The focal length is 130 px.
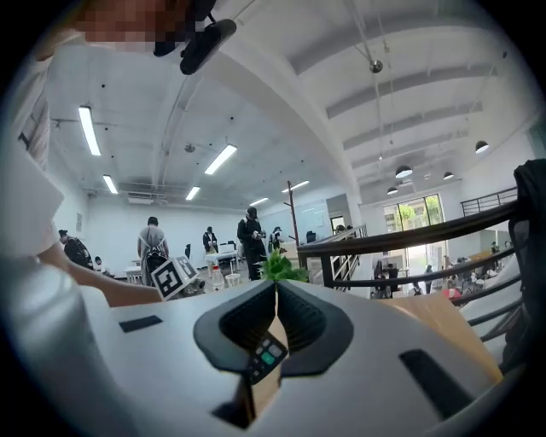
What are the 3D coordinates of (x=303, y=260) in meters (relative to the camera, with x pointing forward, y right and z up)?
(0.828, 0.189, -0.290)

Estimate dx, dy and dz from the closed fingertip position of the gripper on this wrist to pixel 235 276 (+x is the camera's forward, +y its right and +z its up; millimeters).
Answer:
(682, -257, -341)

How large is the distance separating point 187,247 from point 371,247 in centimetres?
566.6

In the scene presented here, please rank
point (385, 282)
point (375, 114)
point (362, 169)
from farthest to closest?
point (362, 169), point (375, 114), point (385, 282)

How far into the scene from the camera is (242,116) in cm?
241.0

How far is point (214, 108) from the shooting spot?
2032 millimetres

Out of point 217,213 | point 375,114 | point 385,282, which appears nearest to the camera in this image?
point 385,282

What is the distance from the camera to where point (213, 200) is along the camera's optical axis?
239.19 inches

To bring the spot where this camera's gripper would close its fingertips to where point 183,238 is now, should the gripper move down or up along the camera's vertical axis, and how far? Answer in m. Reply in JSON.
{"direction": "down", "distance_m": 0.878}

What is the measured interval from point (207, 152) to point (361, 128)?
466.2 cm

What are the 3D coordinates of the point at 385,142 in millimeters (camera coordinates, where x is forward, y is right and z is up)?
(3277, 3810, 2576)

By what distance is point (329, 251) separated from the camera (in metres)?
0.70

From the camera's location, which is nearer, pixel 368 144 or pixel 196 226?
pixel 368 144

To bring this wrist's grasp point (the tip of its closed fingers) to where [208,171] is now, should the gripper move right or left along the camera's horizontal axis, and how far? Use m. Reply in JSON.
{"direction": "left", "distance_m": 1.622}

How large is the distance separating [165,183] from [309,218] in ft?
21.01

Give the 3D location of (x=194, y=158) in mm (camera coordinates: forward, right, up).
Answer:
(3400, -2495, 1824)

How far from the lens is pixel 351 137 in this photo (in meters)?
3.47

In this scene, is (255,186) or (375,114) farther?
(255,186)

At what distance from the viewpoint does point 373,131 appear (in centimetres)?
306.2

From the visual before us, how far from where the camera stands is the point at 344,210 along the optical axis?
16.472 ft

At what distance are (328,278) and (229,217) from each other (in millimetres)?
6593

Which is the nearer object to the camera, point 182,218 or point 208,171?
point 208,171

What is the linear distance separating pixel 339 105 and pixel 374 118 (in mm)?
1259

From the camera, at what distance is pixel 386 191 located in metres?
5.17

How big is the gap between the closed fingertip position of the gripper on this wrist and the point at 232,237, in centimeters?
703.1

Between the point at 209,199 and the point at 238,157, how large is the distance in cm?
306.5

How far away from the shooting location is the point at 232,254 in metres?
4.35
